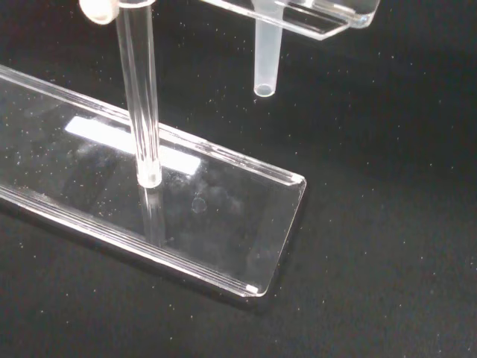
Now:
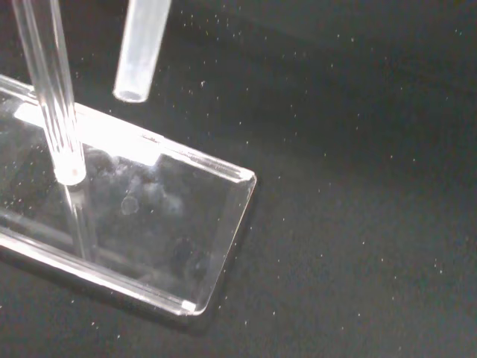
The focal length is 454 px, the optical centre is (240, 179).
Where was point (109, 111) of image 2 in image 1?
[176, 126]
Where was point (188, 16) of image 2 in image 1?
[243, 40]
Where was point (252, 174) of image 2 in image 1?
[302, 178]
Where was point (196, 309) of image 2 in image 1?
[258, 292]
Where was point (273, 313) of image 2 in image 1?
[323, 302]
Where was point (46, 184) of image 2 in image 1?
[130, 187]
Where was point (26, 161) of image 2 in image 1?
[112, 168]
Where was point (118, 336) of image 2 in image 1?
[192, 315]
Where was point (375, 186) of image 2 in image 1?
[415, 192]
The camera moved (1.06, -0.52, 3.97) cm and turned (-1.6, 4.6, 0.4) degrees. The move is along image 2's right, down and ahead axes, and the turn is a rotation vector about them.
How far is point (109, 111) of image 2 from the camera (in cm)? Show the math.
Same point in image 1: (176, 126)
Lens distortion: small
Without the rotation = (176, 126) rotated by (1.6, -4.6, -0.4) degrees = (138, 113)
Parallax in x = 138 - 109 = 29 px
Pixels from centre = 138 - 240 = -102 px
Depth = (focal length * move right - pixels from centre * move ahead) / parallax = (454 * 1.06 - (-102) * 3.97) / 29 = (481.24 - (-404.94)) / 29 = 886.18 / 29 = 30.6 cm
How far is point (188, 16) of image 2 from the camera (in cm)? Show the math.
Same point in image 1: (243, 40)
Lens distortion: small
Without the rotation = (243, 40) rotated by (1.6, -4.6, -0.4) degrees = (205, 26)
Parallax in x = 205 - 188 = 17 px
Pixels from centre = 205 - 240 = -35 px
Depth = (focal length * move right - pixels from centre * move ahead) / parallax = (454 * 1.06 - (-35) * 3.97) / 17 = (481.24 - (-138.95)) / 17 = 620.19 / 17 = 36.5 cm
